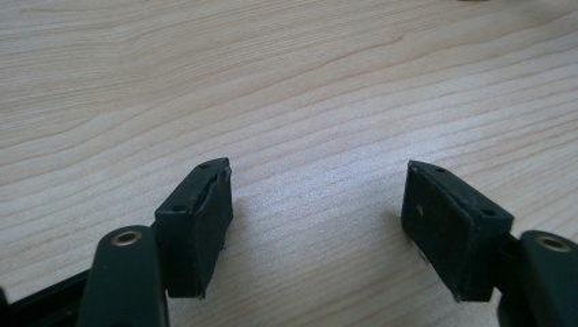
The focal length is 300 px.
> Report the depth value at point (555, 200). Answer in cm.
11.1 cm.
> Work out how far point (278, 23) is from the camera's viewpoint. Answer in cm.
16.2 cm.
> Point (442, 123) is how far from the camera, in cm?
12.9 cm.
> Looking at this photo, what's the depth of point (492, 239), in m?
0.063 m.
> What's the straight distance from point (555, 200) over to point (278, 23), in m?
0.149 m.
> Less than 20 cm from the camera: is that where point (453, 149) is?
Yes.
